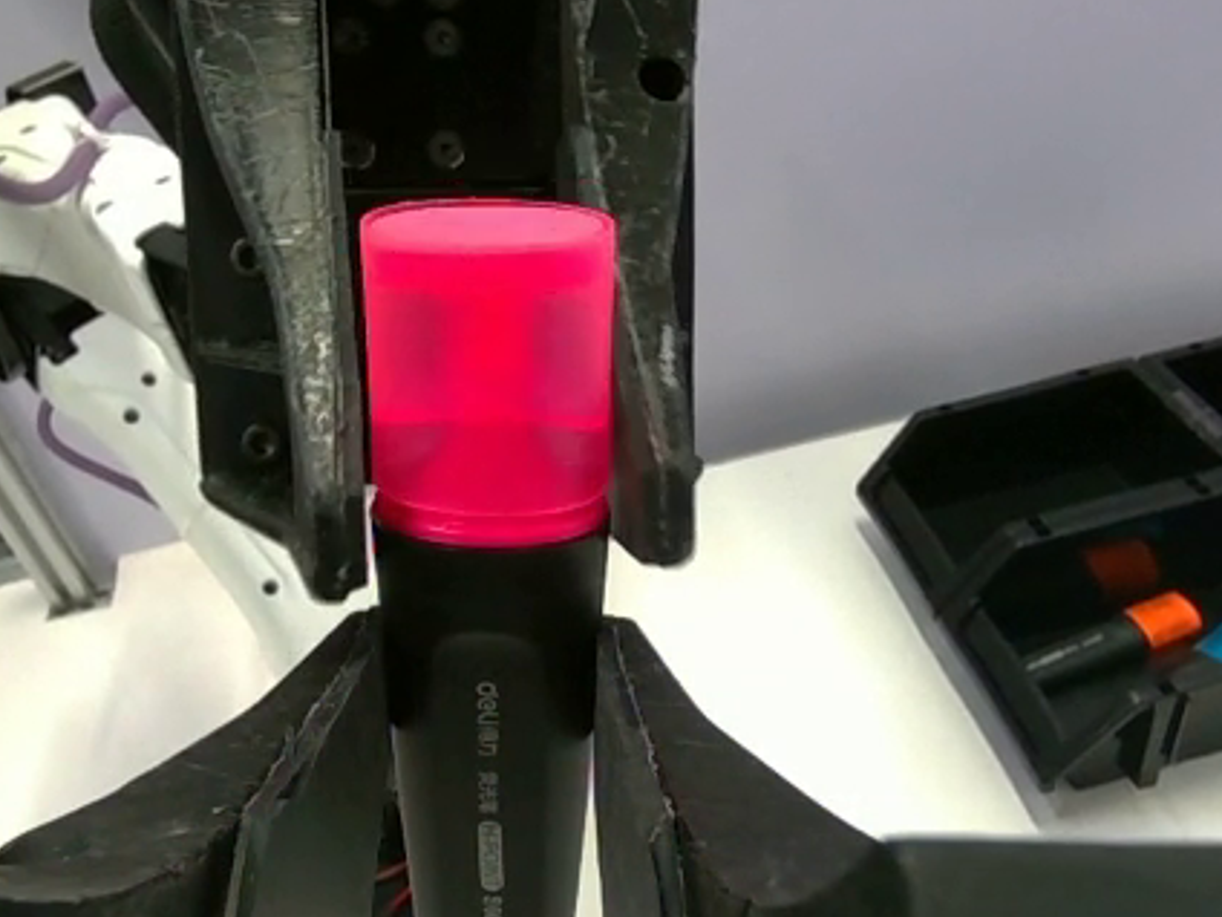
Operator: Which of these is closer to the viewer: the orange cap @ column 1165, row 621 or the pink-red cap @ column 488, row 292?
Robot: the pink-red cap
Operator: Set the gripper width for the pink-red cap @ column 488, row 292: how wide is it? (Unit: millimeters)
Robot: ~26 mm
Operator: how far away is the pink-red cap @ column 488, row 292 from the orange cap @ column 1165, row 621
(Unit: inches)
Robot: ~24.0 in
